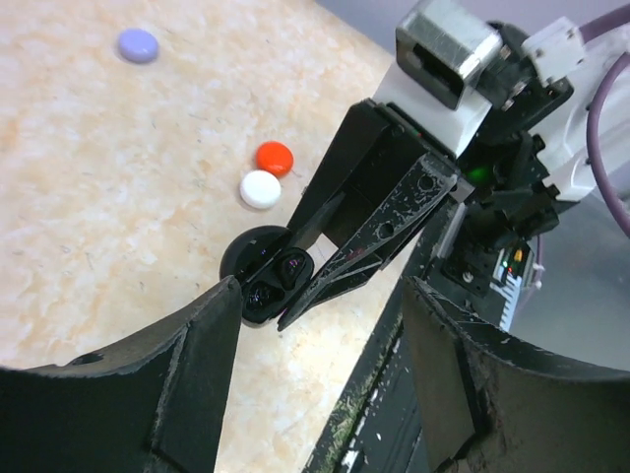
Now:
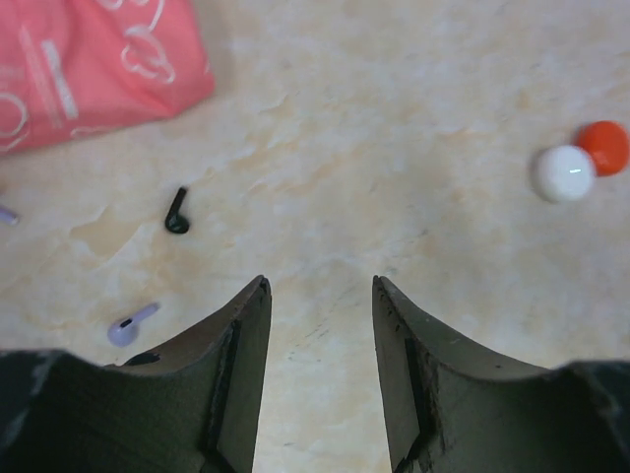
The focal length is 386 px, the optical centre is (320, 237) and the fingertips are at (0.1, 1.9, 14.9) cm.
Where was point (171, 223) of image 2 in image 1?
out of view
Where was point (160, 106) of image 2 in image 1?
out of view
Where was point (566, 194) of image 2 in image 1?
[268, 202]
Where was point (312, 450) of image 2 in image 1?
out of view
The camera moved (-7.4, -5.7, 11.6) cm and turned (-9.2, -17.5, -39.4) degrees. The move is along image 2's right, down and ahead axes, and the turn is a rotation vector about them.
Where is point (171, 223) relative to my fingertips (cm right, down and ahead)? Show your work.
Same point in image 1: out of view, so can't triangulate
Depth by eye: about 25.2 cm
Right of the camera = (x - centre x) * depth / focal length = (171 - 320) * 25.2 / 386 = -9.7 cm
Down from the camera = (y - centre y) * depth / focal length = (223 - 237) * 25.2 / 386 = -0.9 cm
From the fingertips = (right, down, depth) - fingertips = (-9.7, -0.9, 25.2) - (0.1, 1.9, 14.9) = (-9.8, -2.8, 10.3) cm
If I closed now, would that point be between the fingertips? no
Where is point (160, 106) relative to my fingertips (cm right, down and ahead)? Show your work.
Same point in image 1: out of view, so can't triangulate
Depth by eye: about 24.8 cm
Right of the camera = (x - centre x) * depth / focal length = (160 - 320) * 24.8 / 386 = -10.3 cm
Down from the camera = (y - centre y) * depth / focal length = (106 - 237) * 24.8 / 386 = -8.4 cm
From the fingertips = (right, down, depth) - fingertips = (-10.3, -8.4, 24.8) - (0.1, 1.9, 14.9) = (-10.4, -10.3, 9.9) cm
If I closed now, would that point be between the fingertips? no
